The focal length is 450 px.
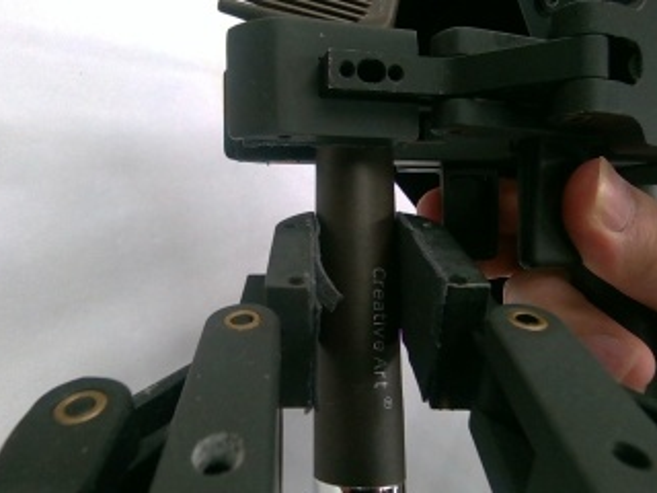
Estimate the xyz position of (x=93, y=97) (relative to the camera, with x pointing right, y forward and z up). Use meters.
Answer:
(-0.108, 0.199, 0.068)

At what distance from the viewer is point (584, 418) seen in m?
0.052

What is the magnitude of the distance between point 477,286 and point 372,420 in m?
0.033

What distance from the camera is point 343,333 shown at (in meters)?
0.089

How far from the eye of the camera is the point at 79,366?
0.431 feet

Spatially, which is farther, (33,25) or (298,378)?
(33,25)

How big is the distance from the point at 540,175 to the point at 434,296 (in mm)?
51

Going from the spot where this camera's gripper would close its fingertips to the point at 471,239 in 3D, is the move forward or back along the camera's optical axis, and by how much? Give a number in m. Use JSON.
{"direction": "forward", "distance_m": 0.038}

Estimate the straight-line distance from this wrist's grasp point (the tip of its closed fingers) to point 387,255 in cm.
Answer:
2.0

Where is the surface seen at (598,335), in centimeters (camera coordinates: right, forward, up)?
(6.8, 11.5, -2.3)

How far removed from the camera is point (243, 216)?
0.739 feet

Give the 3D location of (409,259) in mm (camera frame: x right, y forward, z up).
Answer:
(16, 90, -3)

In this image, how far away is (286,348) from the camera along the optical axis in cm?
7.6

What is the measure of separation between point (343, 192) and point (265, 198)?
0.522 ft

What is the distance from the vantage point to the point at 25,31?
192 millimetres

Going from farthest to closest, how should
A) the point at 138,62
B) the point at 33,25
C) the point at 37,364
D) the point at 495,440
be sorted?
the point at 138,62 → the point at 33,25 → the point at 37,364 → the point at 495,440

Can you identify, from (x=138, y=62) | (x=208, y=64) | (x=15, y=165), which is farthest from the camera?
(x=208, y=64)

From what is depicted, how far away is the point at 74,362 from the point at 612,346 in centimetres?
14.9

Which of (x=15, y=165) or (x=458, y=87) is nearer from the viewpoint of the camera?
(x=458, y=87)

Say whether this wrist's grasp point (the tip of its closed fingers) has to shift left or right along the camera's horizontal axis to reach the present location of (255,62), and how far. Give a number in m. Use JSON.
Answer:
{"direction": "left", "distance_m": 0.018}

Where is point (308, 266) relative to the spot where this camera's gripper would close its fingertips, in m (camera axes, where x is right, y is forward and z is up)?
(-0.009, -0.032, -0.001)

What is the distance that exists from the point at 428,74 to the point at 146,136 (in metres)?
0.166

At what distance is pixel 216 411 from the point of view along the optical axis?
5.2 centimetres

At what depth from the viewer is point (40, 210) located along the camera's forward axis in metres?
0.150

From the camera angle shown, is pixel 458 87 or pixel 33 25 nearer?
pixel 458 87

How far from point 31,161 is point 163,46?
0.135m

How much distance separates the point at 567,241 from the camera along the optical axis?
0.109 metres
